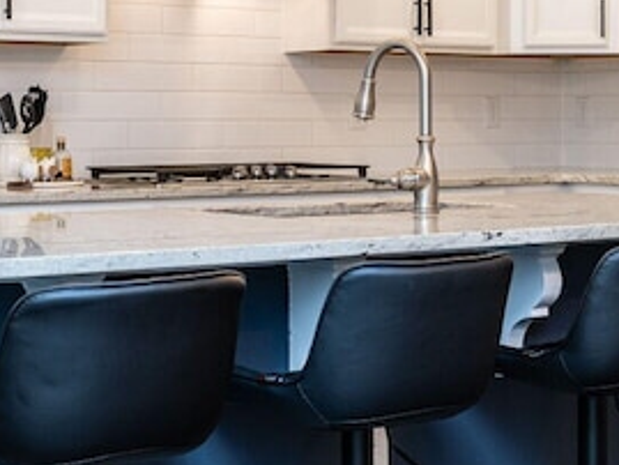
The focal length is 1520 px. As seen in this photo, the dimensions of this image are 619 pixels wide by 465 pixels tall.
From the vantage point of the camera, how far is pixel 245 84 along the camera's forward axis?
229 inches

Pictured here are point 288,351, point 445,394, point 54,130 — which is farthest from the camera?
point 54,130

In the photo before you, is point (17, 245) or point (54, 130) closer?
point (17, 245)

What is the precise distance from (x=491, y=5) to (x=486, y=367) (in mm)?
3499

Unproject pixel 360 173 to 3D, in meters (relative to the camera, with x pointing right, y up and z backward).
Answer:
(0.19, 0.22, -5.66)

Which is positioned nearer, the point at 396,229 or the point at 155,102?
the point at 396,229

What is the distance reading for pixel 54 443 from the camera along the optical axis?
218 cm

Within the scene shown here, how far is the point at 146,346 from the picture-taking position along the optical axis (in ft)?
7.24

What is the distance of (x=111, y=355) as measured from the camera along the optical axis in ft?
7.14

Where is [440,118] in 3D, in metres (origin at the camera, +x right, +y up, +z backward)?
(0.55, 0.48, -6.41)

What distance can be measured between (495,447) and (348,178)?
209cm

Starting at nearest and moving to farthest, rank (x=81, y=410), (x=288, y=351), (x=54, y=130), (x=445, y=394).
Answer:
1. (x=81, y=410)
2. (x=445, y=394)
3. (x=288, y=351)
4. (x=54, y=130)

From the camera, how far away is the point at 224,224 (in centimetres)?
293

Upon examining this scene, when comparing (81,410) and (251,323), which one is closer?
(81,410)

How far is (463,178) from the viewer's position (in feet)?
18.5

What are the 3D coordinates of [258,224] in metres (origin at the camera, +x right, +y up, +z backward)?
(-0.10, 0.02, -2.92)

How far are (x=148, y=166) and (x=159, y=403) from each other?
130 inches

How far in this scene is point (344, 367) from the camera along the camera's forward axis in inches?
97.4

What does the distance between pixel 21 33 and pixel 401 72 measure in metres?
1.94

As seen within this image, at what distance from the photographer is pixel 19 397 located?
2152 millimetres

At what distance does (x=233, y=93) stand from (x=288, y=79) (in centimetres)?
26

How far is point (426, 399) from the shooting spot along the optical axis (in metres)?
2.57

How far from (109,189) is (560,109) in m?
2.68
